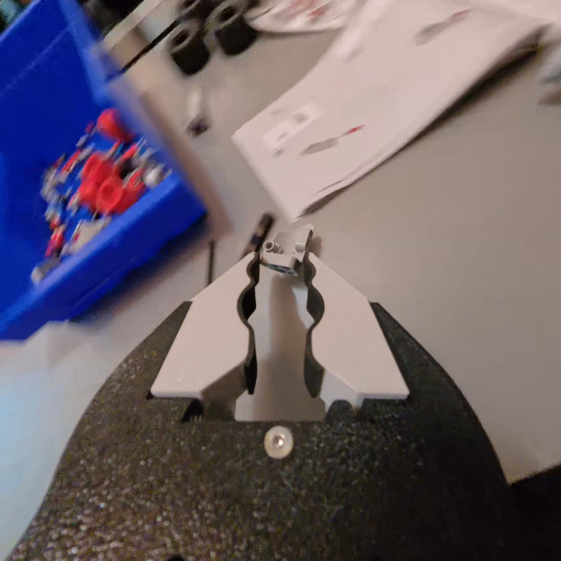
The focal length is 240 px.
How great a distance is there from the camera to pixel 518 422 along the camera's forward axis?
0.347ft

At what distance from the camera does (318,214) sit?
173mm

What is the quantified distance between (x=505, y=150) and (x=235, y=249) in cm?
18.6

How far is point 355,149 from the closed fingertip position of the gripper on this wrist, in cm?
10.3

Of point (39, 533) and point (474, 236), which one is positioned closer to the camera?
point (39, 533)

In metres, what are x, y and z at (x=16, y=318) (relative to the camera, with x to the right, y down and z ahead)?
(-0.200, 0.029, 0.178)

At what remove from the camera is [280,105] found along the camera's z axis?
0.722 ft

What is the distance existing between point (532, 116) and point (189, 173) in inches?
10.30

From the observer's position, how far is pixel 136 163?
0.258 m

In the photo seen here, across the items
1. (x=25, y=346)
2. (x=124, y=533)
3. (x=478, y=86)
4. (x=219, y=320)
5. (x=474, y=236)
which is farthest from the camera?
(x=25, y=346)

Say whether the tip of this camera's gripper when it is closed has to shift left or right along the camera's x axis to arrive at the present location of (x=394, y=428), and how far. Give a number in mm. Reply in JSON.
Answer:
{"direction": "right", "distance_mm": 27}

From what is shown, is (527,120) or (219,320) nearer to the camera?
(219,320)

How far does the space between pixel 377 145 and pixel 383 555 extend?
201 millimetres

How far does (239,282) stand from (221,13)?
0.344 metres

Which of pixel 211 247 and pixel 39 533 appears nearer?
pixel 39 533

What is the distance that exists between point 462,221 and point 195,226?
199 mm

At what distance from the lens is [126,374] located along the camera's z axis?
6.8cm

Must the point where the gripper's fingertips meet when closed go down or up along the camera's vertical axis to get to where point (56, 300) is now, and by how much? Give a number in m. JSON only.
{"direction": "down", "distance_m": 0.030}

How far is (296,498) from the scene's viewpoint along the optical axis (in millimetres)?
43

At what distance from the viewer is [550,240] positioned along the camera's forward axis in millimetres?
121

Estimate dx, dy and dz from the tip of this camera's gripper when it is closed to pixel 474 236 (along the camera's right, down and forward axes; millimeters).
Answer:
(110, -11, -19)

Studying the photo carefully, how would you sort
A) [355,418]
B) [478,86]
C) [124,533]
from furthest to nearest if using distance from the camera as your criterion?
[478,86] → [355,418] → [124,533]

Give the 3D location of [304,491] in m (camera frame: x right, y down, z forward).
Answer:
(0.004, 0.039, 0.043)

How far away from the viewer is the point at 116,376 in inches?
2.64

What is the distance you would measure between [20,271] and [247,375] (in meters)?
0.294

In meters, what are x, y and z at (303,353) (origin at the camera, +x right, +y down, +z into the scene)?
(0.014, 0.046, 0.147)

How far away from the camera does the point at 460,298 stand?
0.417 feet
